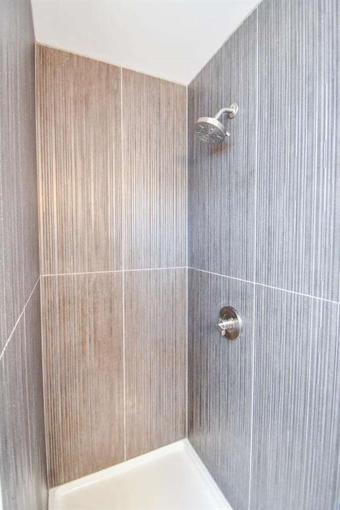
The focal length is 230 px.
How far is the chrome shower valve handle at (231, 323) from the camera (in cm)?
91.4
